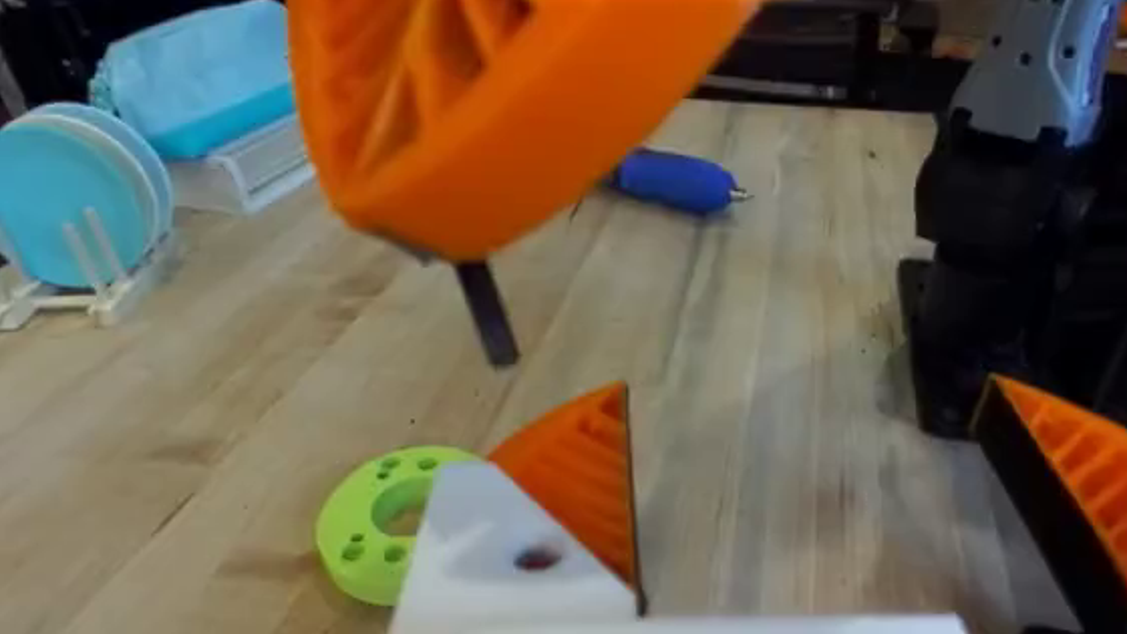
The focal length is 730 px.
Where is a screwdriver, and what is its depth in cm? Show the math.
Location: (679, 182)
Edges: (673, 207), (687, 156)
Size in pixels = sqrt((687 - 673)^2 + (207 - 156)^2) = 53 px
Actual size ≈ 4.5 cm
Depth = focal length * actual size / size in pixels = 730 * 4.5 / 53 = 62.0 cm
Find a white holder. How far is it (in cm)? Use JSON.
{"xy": [121, 286], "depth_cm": 52.5}
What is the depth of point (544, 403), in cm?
44.4
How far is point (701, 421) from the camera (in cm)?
43.0
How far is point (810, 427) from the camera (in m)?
0.427
